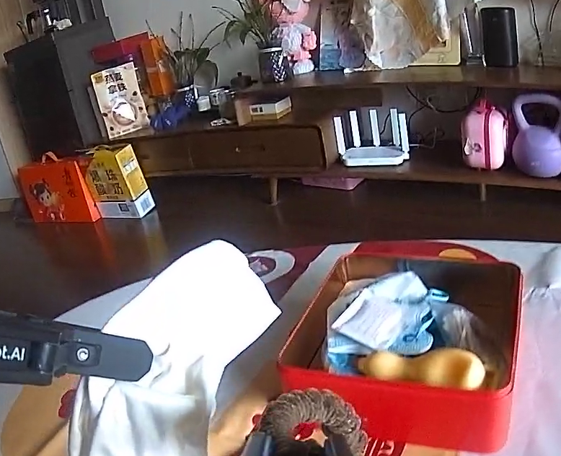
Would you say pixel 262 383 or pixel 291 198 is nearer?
pixel 262 383

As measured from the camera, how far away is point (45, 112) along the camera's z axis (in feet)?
7.86

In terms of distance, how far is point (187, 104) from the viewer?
229.8 centimetres

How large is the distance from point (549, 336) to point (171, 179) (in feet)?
7.10

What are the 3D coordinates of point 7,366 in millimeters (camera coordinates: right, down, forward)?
(-87, 41, 150)

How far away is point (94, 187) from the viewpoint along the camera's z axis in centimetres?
229.9

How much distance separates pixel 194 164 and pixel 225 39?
1.861 ft

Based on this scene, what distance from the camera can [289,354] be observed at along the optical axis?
41.7 cm

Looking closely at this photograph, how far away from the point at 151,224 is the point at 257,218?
487mm

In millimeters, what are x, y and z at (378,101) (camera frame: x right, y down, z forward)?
(342, -459, 1870)

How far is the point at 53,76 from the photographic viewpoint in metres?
2.26

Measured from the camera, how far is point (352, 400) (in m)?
0.38

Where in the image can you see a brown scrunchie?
[308, 449]

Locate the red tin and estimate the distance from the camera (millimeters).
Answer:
[402,399], 355 millimeters

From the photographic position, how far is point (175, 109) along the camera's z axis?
229.8cm

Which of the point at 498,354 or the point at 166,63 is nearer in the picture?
the point at 498,354

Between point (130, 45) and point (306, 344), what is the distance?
221.3 centimetres

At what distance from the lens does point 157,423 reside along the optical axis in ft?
0.70
